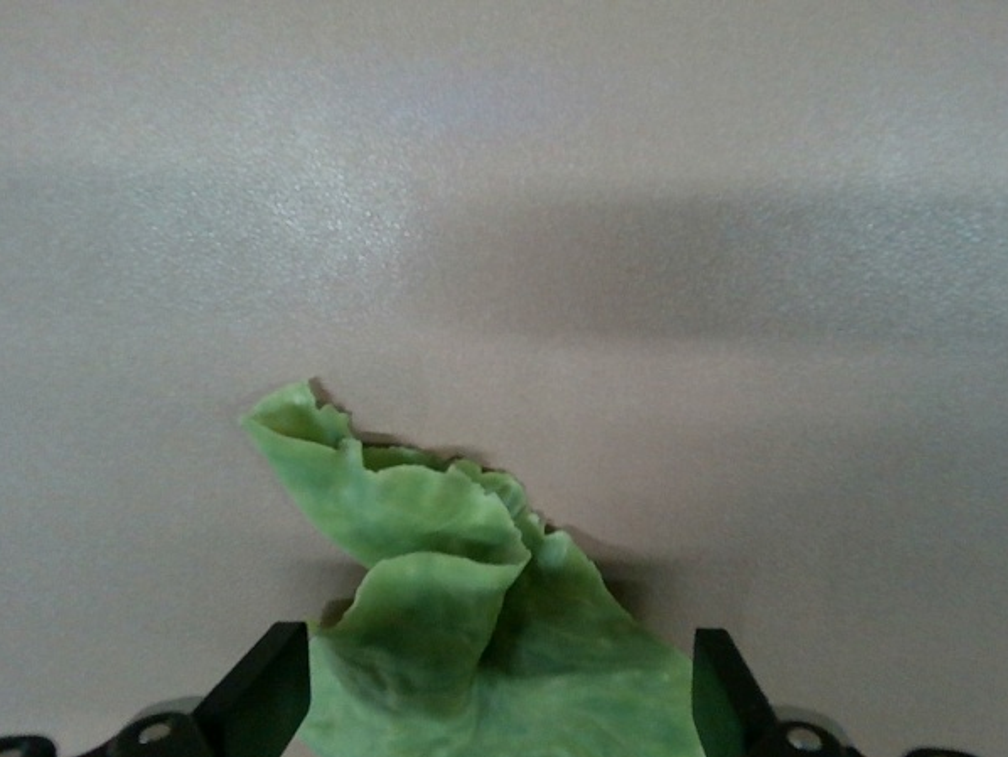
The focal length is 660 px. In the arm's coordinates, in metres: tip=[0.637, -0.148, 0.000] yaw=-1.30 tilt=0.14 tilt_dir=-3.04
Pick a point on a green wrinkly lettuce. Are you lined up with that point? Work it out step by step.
Green wrinkly lettuce: pixel (487, 658)
Spot straight below the gripper: (502, 658)
Error right in the picture ≈ -0.003 m
Error up in the picture ≈ 0.004 m
Picture right, in the arm's axes = (cos(yaw), sin(yaw)) = (cos(-1.30), sin(-1.30)) = (0.267, -0.964)
Picture up, in the arm's axes = (-sin(yaw), cos(yaw)) = (0.964, 0.267)
Move = error right · picture right + error up · picture up = -0.003 · (0.267, -0.964) + 0.004 · (0.964, 0.267) = (0.003, 0.004) m
Goal = tip + move = (0.637, -0.148) + (0.003, 0.004) = (0.640, -0.144) m
Length of the move = √(0.003² + 0.004²) = 0.005 m
Lined up (within 0.02 m)? 0.005 < 0.02, so yes
